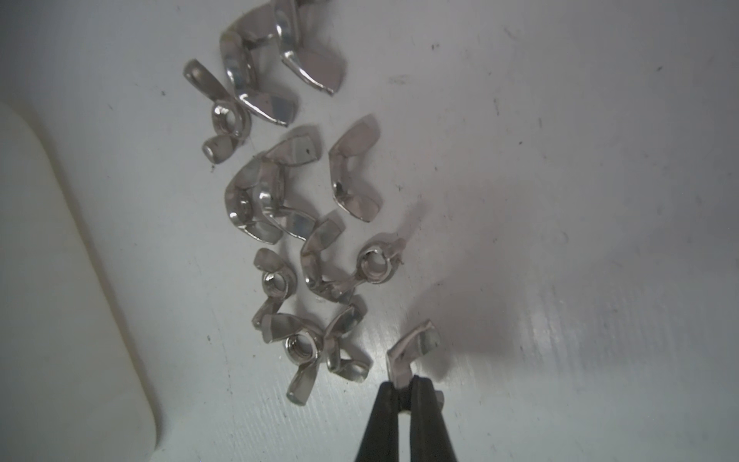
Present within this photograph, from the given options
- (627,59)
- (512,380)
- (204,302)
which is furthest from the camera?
(204,302)

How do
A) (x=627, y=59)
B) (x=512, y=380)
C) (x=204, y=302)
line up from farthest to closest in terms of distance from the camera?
(x=204, y=302), (x=512, y=380), (x=627, y=59)

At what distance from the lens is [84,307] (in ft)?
0.43

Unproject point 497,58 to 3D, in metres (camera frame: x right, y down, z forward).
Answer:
(0.039, -0.053, 0.083)

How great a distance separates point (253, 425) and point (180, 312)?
0.07 metres

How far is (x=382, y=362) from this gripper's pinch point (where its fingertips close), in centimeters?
1.8

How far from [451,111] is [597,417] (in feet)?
0.38

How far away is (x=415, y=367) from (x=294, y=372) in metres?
0.06

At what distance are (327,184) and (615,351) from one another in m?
0.12

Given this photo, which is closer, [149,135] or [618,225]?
[618,225]

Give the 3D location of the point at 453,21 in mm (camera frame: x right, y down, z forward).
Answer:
(25, -65, 84)

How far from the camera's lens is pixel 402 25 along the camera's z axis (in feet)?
0.29

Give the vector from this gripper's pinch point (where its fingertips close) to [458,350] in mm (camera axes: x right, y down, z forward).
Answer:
(27, -9, 9)

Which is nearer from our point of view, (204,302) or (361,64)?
(361,64)

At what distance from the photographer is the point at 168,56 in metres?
0.11

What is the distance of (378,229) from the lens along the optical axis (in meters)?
0.10

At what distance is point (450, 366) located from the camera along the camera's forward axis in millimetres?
105

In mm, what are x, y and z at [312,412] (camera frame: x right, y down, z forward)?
(-31, 80, 126)

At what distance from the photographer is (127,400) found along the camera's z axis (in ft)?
0.46

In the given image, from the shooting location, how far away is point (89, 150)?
0.13m

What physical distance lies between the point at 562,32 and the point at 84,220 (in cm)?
22.6

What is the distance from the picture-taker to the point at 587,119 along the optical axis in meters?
0.08

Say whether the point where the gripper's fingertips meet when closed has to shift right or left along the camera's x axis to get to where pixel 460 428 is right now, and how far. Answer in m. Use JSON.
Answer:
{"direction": "right", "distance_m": 0.030}

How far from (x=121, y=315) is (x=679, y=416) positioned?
0.833 ft

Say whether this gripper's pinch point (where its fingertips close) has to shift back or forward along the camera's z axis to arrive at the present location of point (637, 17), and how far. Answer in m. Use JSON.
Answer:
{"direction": "back", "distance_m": 0.021}

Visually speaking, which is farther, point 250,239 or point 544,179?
point 250,239

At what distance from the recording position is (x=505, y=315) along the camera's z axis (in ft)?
0.32
